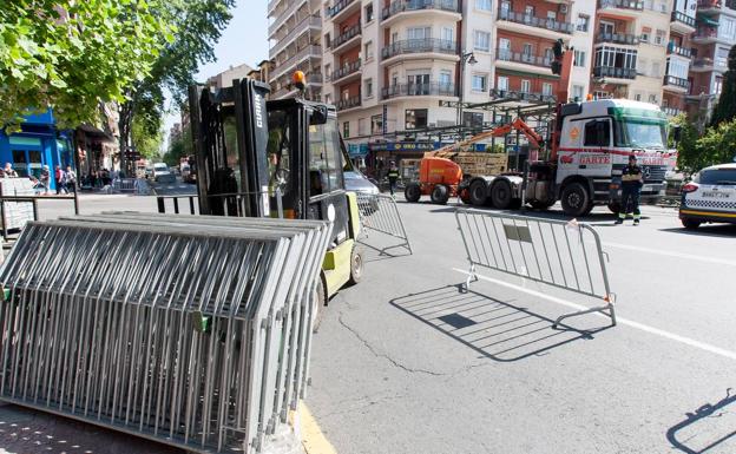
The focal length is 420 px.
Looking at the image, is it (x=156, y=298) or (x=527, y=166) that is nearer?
(x=156, y=298)

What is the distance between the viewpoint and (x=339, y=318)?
488 centimetres

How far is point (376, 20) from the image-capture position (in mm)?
38375

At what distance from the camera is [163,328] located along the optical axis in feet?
8.48

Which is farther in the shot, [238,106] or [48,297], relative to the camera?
[238,106]

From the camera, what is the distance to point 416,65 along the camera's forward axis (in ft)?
120

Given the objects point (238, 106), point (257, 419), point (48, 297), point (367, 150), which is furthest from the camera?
point (367, 150)

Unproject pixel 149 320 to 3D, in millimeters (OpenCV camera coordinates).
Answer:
(-1338, 570, 2594)

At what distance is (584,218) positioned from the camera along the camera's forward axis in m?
13.4

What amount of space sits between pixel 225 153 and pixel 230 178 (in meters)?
0.28

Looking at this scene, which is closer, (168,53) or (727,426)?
(727,426)

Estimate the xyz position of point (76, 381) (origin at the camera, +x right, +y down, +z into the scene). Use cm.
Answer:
(-189, 100, 275)

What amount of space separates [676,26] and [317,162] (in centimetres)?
5722

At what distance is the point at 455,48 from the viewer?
36969mm

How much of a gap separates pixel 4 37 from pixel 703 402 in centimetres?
600

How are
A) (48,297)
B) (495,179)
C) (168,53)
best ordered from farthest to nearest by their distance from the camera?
(168,53) > (495,179) > (48,297)

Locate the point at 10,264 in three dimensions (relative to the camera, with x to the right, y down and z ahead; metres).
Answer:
(-2.56, 0.27, 3.03)

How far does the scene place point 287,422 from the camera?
2799mm

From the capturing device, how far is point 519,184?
15.5 meters

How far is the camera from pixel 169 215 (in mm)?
3572

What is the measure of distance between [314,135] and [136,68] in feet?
7.51

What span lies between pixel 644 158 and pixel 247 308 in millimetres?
13945

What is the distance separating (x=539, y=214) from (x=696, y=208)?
4567 millimetres
